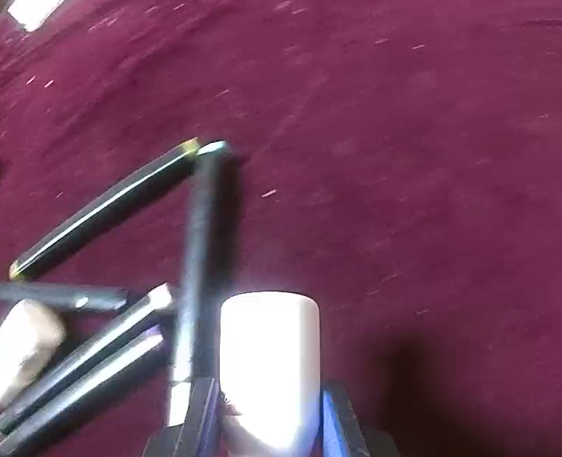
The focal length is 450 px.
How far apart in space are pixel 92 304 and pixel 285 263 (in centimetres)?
10.2

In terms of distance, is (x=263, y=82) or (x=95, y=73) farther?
(x=95, y=73)

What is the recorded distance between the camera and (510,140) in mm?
178

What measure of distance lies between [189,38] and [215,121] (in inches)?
3.78

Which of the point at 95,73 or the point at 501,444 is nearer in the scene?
the point at 501,444

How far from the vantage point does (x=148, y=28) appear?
332 millimetres

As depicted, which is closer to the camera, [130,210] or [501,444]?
[501,444]

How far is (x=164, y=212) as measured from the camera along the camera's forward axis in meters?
0.235

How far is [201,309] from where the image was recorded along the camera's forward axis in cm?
18.9

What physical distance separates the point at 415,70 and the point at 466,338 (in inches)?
5.37

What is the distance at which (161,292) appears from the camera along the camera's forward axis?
19.6 centimetres

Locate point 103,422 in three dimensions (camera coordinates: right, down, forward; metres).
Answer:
(-0.088, 0.094, 0.193)

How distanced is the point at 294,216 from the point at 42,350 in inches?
5.76

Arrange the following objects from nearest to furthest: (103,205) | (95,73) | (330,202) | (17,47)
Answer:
(330,202), (103,205), (95,73), (17,47)

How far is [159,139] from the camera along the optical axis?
26.3 centimetres

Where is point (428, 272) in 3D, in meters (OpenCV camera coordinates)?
(0.058, 0.017, 0.169)

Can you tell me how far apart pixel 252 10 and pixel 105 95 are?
12.6 cm

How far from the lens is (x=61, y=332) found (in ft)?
0.701

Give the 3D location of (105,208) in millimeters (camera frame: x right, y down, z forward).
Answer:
(-99, -13, 240)

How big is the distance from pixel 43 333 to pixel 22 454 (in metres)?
0.073

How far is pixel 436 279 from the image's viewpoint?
16.7 centimetres

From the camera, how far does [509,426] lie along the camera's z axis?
13.2 centimetres

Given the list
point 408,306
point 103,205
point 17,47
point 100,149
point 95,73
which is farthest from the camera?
point 17,47
